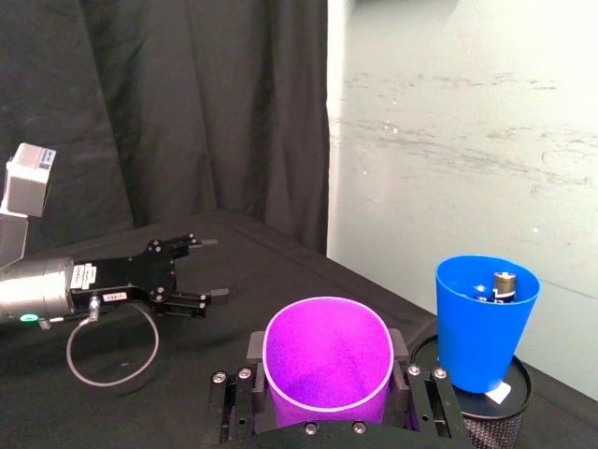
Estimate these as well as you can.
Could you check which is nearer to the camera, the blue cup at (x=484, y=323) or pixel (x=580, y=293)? The blue cup at (x=484, y=323) is closer.
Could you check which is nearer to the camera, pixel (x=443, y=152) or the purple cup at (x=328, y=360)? The purple cup at (x=328, y=360) is closer.
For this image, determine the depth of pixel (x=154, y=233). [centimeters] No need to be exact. I'd say 78 cm.
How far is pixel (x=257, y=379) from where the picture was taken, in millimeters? It's roughly 139 mm from the lens.
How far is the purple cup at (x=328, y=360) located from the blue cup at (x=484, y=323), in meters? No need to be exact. Close to 0.11 m.
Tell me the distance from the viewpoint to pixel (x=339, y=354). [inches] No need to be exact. 7 in from the camera.
